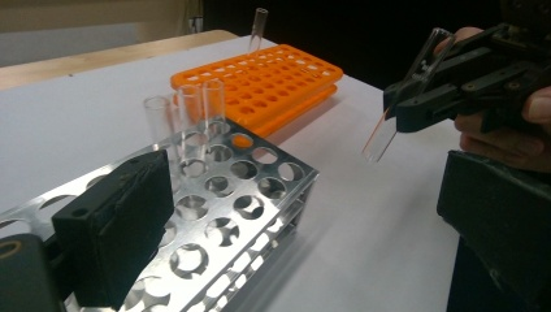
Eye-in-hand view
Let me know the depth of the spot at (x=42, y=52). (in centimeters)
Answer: 141.5 centimeters
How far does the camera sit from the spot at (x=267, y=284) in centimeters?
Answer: 21.2 centimeters
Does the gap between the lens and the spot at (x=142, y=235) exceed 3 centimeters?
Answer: yes
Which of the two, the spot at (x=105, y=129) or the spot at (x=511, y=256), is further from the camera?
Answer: the spot at (x=105, y=129)
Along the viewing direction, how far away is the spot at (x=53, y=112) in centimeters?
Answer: 31.4 centimeters
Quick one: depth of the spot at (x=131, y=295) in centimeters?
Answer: 12.2 centimeters
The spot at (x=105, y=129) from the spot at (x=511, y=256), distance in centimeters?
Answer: 34.8 centimeters
